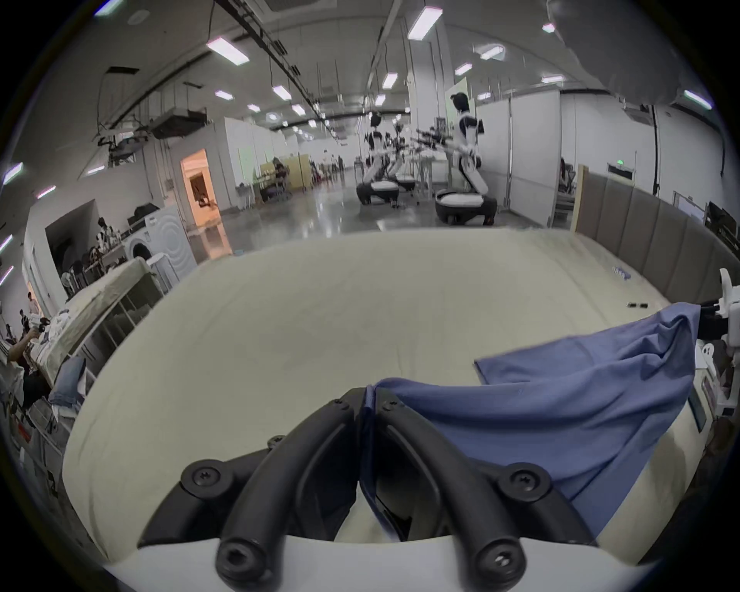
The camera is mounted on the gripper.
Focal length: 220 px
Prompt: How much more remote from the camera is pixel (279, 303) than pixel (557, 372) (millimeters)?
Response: 264

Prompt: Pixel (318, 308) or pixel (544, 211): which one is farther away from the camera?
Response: pixel (544, 211)

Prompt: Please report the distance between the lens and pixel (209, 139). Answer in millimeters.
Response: 4191

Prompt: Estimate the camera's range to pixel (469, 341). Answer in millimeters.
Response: 342

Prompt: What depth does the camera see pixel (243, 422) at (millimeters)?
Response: 248

